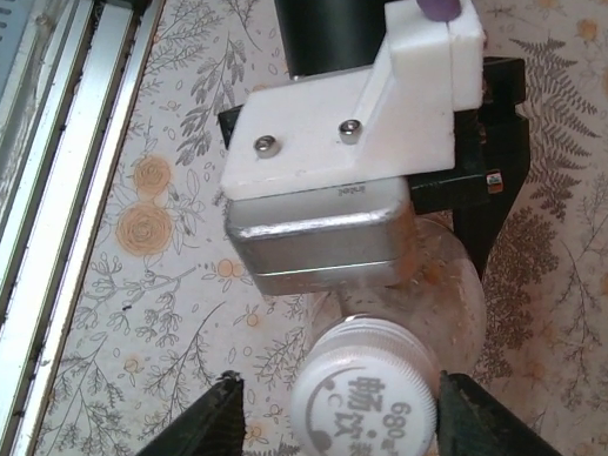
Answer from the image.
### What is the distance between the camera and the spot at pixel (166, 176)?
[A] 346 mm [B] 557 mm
A

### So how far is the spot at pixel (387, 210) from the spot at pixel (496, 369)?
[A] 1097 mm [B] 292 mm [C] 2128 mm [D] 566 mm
B

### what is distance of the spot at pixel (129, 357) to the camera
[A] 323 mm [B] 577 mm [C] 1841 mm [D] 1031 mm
A

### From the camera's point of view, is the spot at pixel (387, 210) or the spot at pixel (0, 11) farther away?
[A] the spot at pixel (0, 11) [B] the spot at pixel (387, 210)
A

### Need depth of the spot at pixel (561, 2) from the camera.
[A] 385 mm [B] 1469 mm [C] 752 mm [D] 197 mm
A

